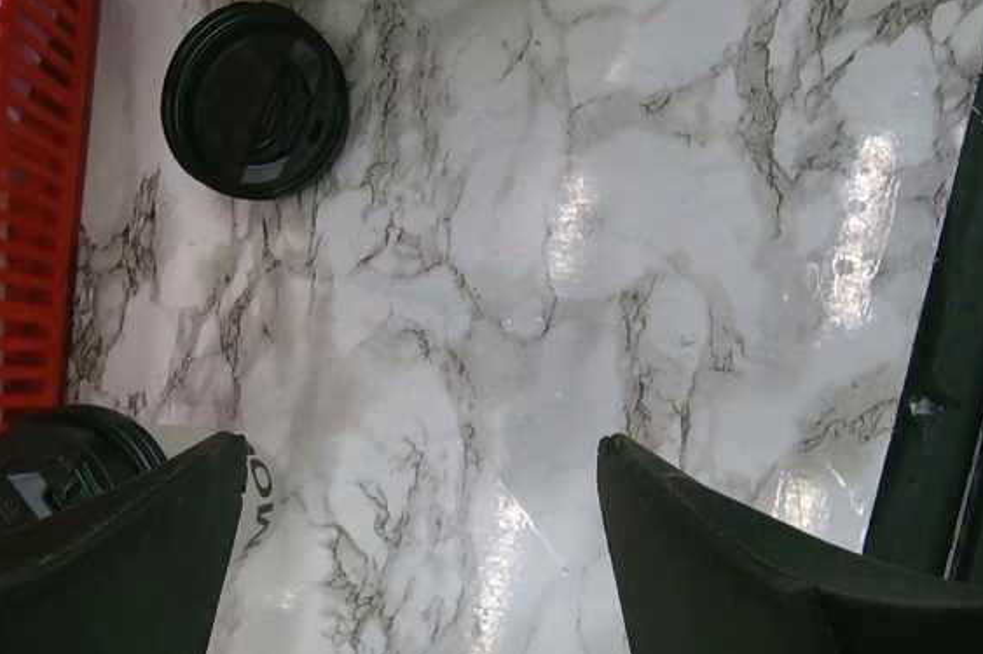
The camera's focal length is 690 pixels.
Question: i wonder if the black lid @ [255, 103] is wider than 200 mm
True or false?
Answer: False

